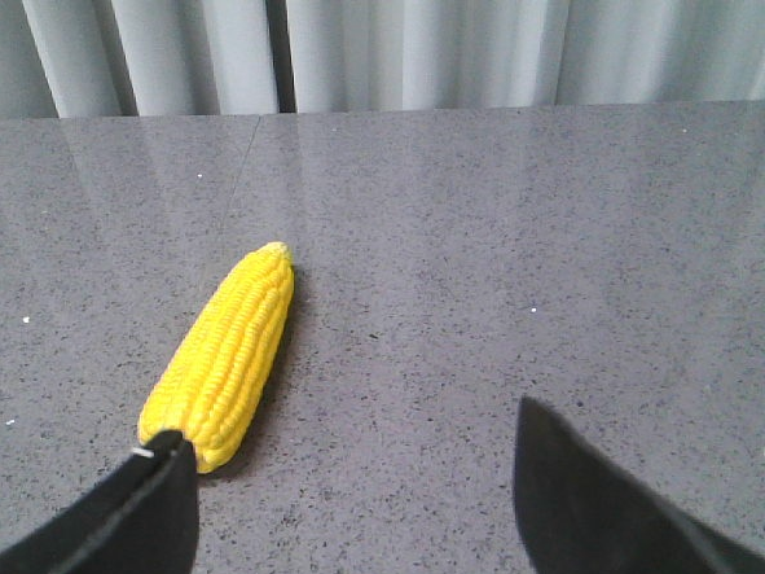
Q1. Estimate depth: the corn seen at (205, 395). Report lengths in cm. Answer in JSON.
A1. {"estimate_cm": 30.3}

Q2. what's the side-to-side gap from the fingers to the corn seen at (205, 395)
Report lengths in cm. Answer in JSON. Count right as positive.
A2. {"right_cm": -7.1}

